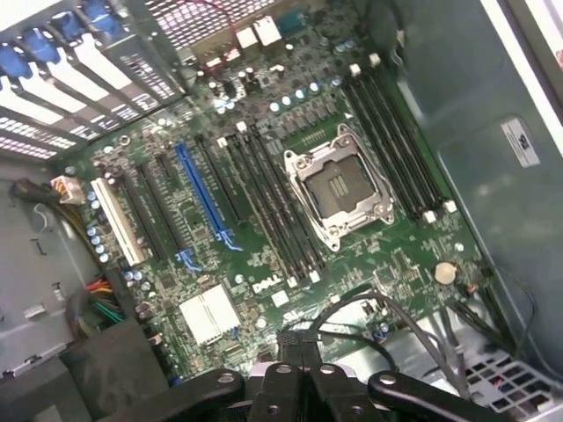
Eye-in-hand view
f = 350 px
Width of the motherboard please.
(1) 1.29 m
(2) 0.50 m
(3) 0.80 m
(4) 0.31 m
4

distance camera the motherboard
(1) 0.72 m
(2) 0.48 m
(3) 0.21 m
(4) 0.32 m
4

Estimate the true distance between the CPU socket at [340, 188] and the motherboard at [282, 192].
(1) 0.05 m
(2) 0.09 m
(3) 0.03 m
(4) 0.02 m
1

